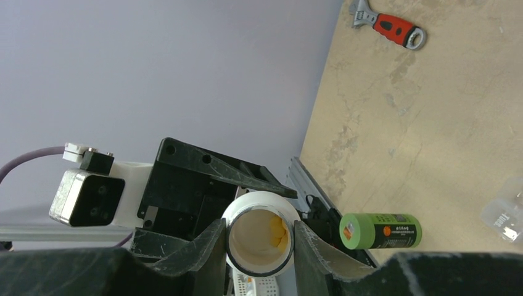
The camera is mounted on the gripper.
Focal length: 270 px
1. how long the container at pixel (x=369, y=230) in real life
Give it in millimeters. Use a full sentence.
Tip to tip, the container at pixel (x=369, y=230) measures about 117mm.
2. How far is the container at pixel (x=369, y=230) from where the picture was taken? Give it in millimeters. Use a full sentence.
The z-distance from the camera to the container at pixel (x=369, y=230) is 361mm.
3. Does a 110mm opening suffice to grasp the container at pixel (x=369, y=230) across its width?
Yes
